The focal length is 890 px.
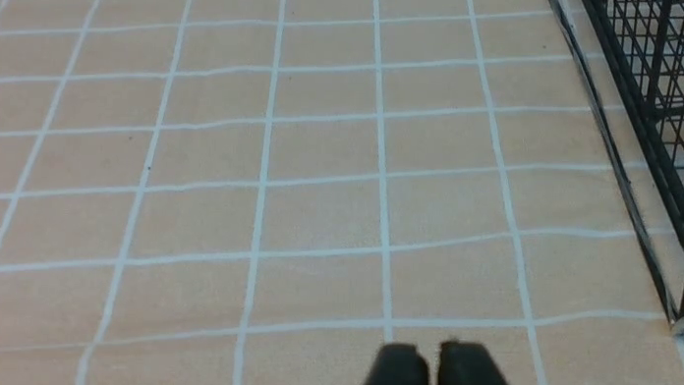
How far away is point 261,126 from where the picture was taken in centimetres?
38.1

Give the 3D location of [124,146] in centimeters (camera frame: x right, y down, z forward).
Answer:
(-9.0, -1.9, 37.7)

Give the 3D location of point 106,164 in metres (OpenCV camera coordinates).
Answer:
(-0.095, -0.011, 0.369)

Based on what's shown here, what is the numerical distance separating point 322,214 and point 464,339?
0.259 feet

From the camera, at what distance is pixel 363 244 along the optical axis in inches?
12.75

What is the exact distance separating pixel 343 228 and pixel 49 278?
10.5 cm

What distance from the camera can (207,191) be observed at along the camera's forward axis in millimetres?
352

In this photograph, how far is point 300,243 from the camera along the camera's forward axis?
1.073 ft

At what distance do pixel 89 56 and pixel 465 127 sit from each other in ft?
0.603

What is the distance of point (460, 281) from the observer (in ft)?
1.008

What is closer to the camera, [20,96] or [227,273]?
[227,273]

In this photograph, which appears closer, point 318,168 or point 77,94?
point 318,168

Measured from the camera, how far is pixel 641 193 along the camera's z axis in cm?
33.1

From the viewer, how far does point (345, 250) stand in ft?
1.056

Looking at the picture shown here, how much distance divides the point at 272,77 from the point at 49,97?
98 mm

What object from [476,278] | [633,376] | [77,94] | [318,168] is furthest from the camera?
[77,94]

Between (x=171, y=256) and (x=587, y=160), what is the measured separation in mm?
165

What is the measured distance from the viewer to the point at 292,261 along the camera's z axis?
32.1 centimetres

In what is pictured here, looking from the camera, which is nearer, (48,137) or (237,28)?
(48,137)

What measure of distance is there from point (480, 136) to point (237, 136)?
0.102 metres

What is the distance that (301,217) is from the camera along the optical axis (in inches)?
13.26

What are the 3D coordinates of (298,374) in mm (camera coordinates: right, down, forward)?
(-14, 58, 283)

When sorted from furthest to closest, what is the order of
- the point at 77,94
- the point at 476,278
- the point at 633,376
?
the point at 77,94 > the point at 476,278 > the point at 633,376
